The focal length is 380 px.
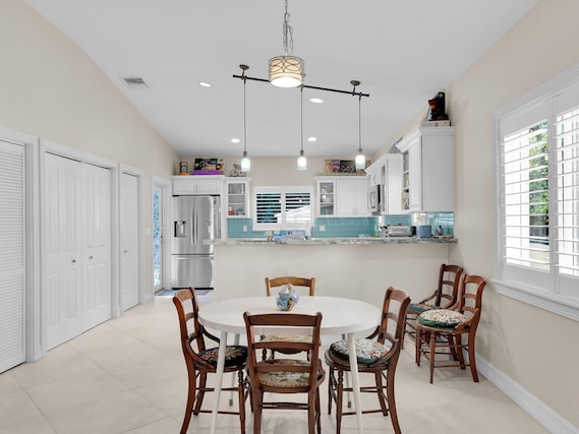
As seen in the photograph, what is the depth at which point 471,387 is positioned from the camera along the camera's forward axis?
3041 millimetres

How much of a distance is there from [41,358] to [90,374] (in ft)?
2.58

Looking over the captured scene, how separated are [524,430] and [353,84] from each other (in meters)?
3.56

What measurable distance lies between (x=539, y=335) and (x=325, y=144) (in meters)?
5.10

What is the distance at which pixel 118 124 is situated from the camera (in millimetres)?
5333

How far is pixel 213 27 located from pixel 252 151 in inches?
151

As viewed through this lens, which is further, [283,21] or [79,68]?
[79,68]

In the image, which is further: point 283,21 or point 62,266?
point 62,266

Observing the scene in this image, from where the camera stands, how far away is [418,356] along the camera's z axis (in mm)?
3496

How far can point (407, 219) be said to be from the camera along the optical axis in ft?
19.1

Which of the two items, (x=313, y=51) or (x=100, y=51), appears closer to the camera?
(x=313, y=51)

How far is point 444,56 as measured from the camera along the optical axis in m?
3.48

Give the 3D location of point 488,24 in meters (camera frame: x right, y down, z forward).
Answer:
(1.50, -1.45, 2.90)

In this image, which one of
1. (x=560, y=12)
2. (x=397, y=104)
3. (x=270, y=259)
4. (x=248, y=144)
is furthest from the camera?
(x=248, y=144)

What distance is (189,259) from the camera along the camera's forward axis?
7292 mm

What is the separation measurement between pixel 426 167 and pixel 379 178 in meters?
1.99

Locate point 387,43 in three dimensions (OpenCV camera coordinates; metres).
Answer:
(0.87, -1.55, 3.41)

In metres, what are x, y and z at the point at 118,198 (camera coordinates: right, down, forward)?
(-2.39, -0.26, 5.28)

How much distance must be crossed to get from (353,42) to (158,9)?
1850mm

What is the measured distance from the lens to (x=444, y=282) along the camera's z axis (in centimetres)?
386

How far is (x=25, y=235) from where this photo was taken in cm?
364

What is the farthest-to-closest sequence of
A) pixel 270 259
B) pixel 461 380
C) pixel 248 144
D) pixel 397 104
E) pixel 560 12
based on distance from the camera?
1. pixel 248 144
2. pixel 397 104
3. pixel 270 259
4. pixel 461 380
5. pixel 560 12

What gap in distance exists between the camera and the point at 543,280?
256 centimetres
